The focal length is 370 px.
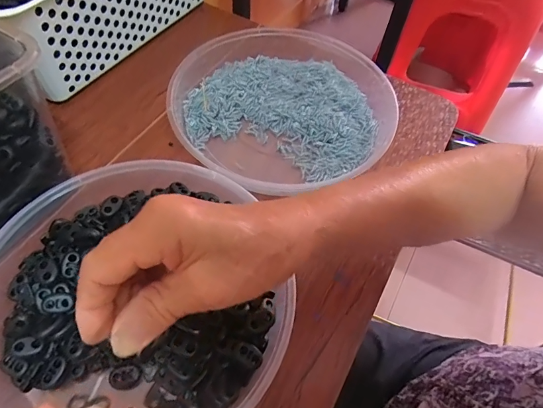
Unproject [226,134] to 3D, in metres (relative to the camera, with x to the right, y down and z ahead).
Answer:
(-0.049, -0.074, 0.397)

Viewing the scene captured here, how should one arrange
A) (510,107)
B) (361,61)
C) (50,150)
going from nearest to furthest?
(50,150) < (361,61) < (510,107)

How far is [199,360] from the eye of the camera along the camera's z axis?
0.27 meters

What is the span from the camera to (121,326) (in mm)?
182

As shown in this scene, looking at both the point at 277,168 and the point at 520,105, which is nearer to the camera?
the point at 277,168

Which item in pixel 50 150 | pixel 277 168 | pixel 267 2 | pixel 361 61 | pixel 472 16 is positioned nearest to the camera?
pixel 50 150

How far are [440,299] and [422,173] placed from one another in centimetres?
79.1

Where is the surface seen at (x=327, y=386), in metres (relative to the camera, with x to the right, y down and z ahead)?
(0.043, 0.141, 0.286)

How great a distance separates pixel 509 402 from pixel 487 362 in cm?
9.0

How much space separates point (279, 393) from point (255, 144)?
0.24m

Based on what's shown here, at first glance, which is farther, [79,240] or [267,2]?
[267,2]

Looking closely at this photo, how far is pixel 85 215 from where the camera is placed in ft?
1.03

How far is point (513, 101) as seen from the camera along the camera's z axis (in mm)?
1543

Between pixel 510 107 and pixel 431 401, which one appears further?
pixel 510 107

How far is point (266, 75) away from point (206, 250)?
329mm

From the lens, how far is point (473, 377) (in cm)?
29.7

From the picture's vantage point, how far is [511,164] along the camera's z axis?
254 millimetres

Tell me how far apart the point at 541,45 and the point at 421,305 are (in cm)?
119.0

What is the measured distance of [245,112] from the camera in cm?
41.0

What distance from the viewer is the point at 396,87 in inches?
18.42

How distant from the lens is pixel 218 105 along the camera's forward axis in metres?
0.41

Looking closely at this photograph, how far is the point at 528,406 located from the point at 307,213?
175 millimetres

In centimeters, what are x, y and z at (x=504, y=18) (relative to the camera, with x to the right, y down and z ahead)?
(52.9, -42.3, 84.1)
